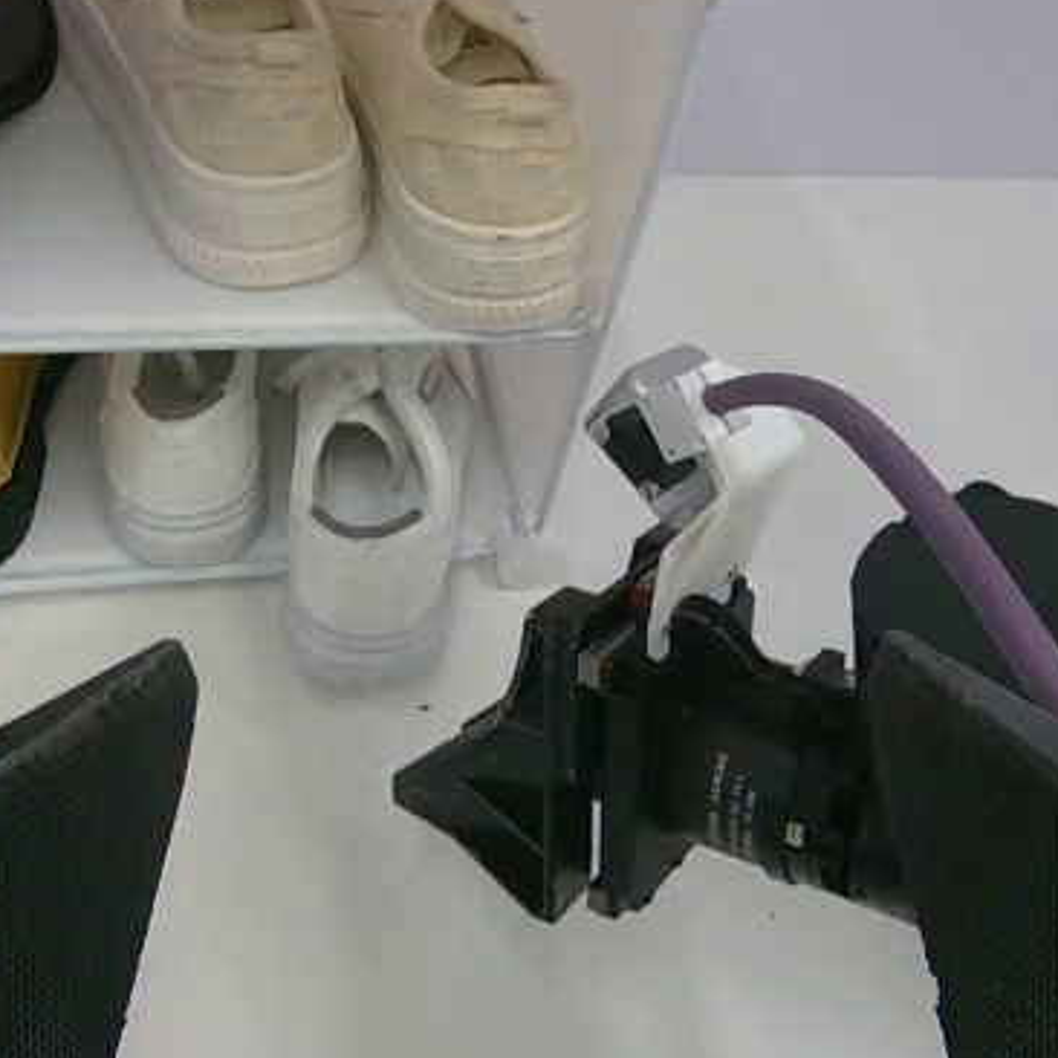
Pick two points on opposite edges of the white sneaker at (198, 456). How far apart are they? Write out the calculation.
Real size ≈ 6.3 cm
Edge pixels: (105, 463), (257, 453)
Size in pixels = √((257 − 105)² + (463 − 453)²) = 152 px
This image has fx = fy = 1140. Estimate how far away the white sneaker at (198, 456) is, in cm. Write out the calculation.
Distance = focal length × real size ÷ size in pixels = 1140 × 6.3 ÷ 152 = 47.2 cm
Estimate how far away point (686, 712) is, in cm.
30.7
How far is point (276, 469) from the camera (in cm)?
53.5
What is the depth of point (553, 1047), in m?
0.42
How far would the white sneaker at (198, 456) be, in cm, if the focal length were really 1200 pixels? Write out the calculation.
Distance = focal length × real size ÷ size in pixels = 1200 × 6.3 ÷ 152 = 49.7 cm
